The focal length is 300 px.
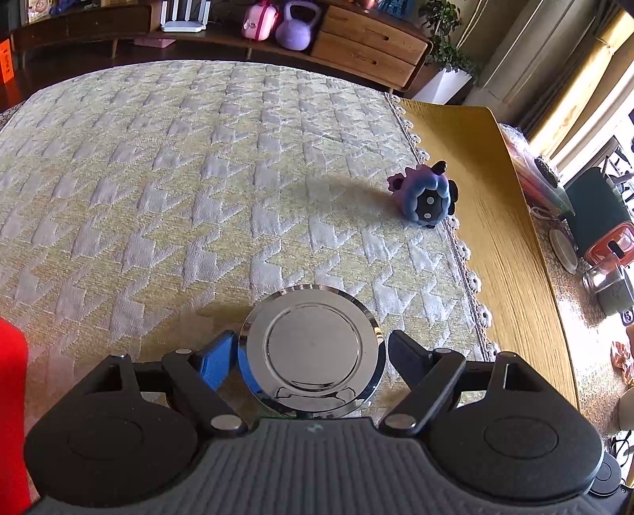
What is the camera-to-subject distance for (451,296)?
0.759 ft

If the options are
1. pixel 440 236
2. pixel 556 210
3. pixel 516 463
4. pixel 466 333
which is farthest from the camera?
pixel 556 210

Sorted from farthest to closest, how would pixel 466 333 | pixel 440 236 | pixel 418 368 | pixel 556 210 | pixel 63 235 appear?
pixel 556 210 → pixel 440 236 → pixel 466 333 → pixel 63 235 → pixel 418 368

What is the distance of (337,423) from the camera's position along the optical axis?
60 mm

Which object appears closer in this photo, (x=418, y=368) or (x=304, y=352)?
(x=418, y=368)

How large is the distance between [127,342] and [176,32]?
1614mm

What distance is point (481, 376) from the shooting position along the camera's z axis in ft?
0.28

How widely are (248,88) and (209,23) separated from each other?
4.743 feet

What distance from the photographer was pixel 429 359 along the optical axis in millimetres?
99

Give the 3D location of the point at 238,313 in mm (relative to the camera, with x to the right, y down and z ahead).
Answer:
(-45, 29, 173)

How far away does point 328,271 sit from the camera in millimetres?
207

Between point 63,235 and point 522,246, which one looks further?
point 522,246

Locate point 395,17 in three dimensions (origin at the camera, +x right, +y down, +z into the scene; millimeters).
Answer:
(429, -1300, 1115)

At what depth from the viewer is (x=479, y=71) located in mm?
1186

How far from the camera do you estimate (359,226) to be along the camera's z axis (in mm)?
237

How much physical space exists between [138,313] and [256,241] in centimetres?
9.3

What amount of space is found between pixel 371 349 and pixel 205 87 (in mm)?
318

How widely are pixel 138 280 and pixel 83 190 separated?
0.326 feet

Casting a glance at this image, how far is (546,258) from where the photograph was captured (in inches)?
13.21

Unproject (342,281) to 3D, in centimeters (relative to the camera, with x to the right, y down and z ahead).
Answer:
(2.0, 1.2, 20.6)

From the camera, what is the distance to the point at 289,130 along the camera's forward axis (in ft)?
0.90

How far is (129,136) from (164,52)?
153.5 cm

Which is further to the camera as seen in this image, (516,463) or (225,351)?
(225,351)
